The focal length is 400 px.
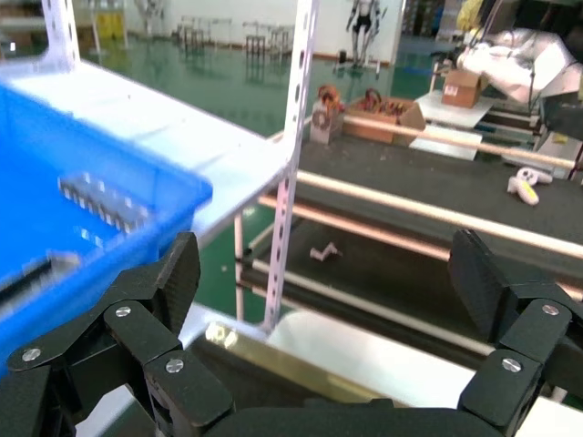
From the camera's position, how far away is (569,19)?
0.251 m

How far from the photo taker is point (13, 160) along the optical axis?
1.555 ft

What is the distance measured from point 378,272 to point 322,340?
875 millimetres

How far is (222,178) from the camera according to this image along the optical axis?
55.5 centimetres

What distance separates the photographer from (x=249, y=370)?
616mm

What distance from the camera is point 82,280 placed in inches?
10.95

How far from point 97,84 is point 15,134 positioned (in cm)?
26.5

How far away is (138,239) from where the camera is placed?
1.058 feet

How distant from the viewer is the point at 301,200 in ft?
4.057

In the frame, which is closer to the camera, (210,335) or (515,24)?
(515,24)

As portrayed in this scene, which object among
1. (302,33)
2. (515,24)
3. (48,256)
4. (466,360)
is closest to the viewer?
(515,24)

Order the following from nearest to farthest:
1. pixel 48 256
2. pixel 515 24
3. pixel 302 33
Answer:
1. pixel 515 24
2. pixel 48 256
3. pixel 302 33

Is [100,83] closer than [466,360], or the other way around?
[100,83]

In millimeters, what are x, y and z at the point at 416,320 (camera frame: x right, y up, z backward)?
(437, -358, -1366)

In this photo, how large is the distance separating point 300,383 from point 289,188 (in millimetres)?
311

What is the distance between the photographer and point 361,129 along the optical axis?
1755mm

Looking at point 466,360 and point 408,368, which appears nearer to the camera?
point 408,368

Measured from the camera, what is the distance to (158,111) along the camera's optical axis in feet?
2.257

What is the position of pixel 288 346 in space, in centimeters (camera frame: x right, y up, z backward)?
(-0.5, -22.8, -70.4)

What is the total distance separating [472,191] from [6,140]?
1.273 meters

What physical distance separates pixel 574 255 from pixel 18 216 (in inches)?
44.13

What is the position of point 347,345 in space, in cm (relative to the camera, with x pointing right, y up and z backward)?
(10.3, -23.4, -72.3)

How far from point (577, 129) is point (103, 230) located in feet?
5.983
